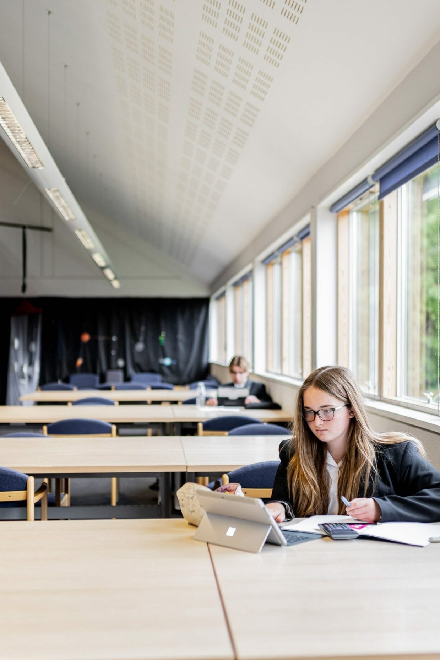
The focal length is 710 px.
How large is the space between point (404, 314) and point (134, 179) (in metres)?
5.14

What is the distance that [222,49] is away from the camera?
3805mm

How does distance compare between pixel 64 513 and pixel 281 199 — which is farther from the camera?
pixel 281 199

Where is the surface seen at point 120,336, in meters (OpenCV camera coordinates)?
(-1.87, 0.13, 13.37)

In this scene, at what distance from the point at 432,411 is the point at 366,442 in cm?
100

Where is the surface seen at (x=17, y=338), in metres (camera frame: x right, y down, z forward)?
(-3.62, 0.17, 12.78)

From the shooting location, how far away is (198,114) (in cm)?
487

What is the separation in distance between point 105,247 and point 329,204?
9.31 m

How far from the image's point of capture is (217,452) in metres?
3.53

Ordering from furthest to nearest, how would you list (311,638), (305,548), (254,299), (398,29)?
(254,299), (398,29), (305,548), (311,638)

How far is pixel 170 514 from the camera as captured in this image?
3372mm

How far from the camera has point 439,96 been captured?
105 inches

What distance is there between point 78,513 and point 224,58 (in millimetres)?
2490

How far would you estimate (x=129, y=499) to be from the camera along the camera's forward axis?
228 inches

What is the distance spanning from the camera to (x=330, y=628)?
1.24 metres

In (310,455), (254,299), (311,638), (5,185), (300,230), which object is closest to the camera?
(311,638)

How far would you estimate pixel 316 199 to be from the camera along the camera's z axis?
4.76m

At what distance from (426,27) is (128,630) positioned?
238cm

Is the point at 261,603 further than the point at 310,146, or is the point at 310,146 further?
the point at 310,146

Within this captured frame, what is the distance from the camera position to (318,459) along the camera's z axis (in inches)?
89.3

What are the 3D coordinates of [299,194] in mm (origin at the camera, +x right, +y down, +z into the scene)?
(594, -1005, 5295)

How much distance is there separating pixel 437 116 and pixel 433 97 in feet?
0.54

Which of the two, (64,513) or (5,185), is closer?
(64,513)
